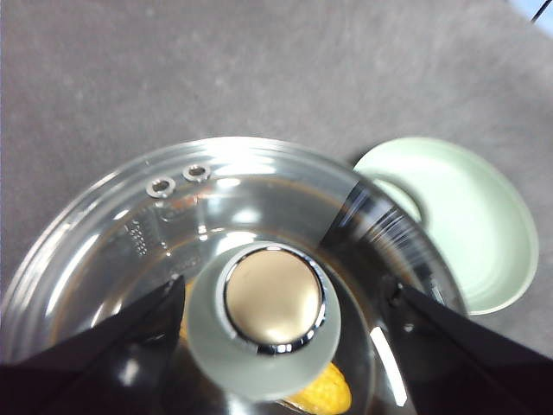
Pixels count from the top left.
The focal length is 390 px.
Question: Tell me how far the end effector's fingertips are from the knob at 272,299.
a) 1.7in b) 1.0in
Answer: b)

